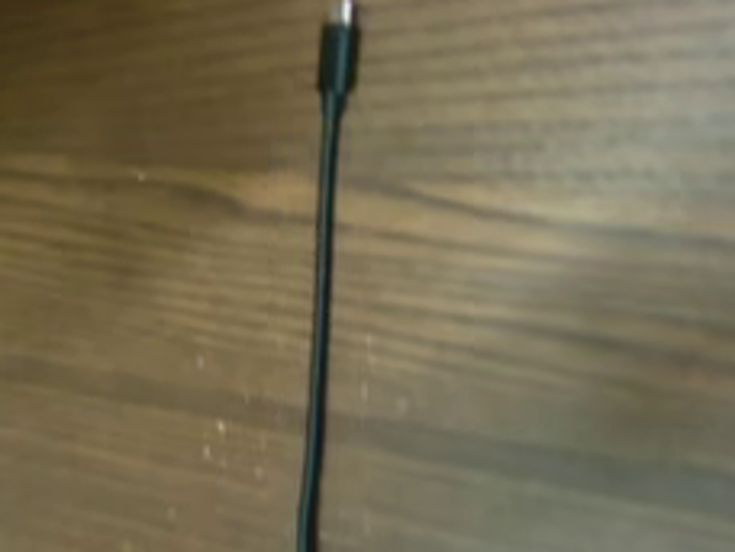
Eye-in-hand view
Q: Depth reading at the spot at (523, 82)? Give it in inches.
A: The camera is 12.0 inches from the spot at (523, 82).
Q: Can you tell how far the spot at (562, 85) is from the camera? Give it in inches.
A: 11.9 inches.
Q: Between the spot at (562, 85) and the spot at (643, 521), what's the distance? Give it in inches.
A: Somewhere around 4.9 inches.
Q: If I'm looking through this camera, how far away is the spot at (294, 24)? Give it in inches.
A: It's 13.0 inches away.
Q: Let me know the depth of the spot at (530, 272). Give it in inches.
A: Approximately 12.1 inches.
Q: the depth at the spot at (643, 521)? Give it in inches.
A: 11.8 inches.
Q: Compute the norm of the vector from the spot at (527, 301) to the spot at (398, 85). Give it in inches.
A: Looks like 2.9 inches.
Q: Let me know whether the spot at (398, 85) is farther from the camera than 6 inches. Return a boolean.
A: true
